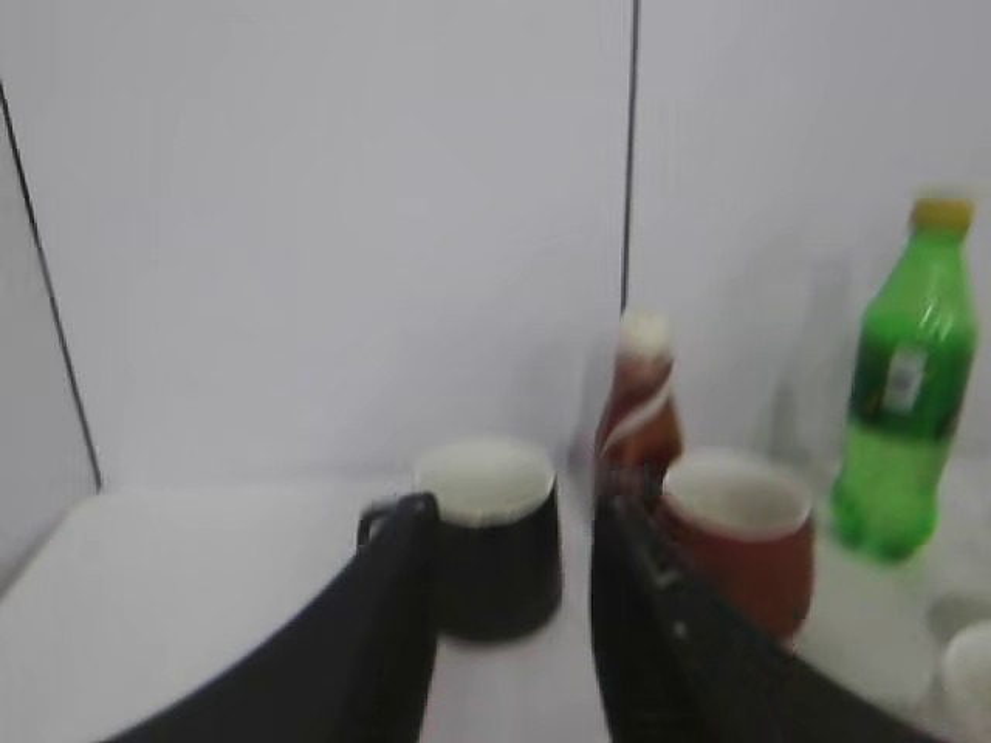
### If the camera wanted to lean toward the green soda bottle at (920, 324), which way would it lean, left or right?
right

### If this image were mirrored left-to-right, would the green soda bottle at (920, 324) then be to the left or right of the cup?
left

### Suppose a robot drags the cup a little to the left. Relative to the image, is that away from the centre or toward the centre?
toward the centre

